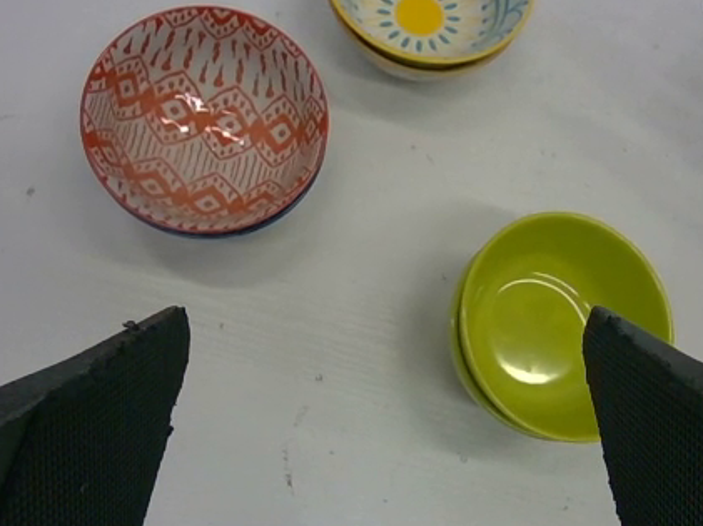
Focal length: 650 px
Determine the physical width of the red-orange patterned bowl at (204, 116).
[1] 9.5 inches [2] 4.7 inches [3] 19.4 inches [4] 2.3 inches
[2] 4.7 inches

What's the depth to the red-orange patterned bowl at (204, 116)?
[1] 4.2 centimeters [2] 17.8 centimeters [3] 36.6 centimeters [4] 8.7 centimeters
[3] 36.6 centimeters

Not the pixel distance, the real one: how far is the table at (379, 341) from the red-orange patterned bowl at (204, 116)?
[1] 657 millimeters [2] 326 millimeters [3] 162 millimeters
[3] 162 millimeters

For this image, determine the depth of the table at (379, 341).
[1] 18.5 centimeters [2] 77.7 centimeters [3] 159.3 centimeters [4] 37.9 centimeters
[4] 37.9 centimeters

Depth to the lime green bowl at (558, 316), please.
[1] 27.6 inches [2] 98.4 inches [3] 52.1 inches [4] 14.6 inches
[4] 14.6 inches

